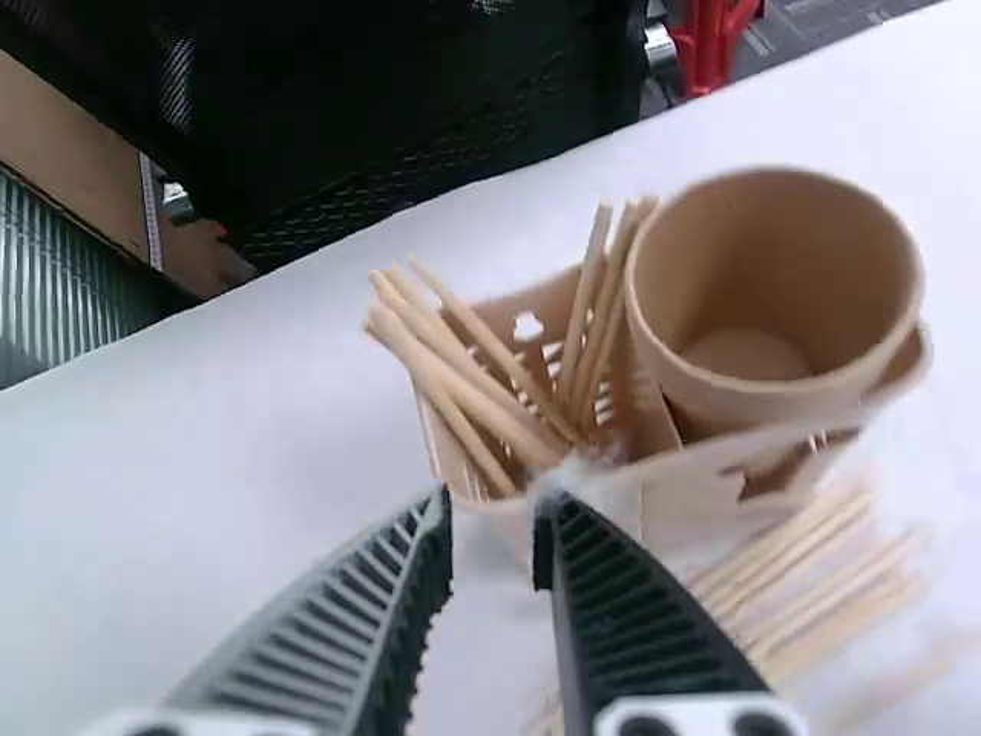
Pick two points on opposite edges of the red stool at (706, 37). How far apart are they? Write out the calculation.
Physical span ≈ 11.6 cm
Opposite edges: (682, 25), (733, 52)
Span in pixels = √((733 - 682)² + (52 - 25)²) = 58 px
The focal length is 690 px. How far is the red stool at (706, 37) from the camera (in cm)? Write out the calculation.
Depth = focal length · physical span / span in pixels = 690 · 11.6 / 58 = 138.0 cm
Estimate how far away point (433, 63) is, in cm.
56.2
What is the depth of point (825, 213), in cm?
20.9
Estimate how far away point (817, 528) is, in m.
0.314
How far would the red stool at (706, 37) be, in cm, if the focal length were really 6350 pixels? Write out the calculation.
Depth = focal length · physical span / span in pixels = 6350 · 11.6 / 58 = 1270.0 cm
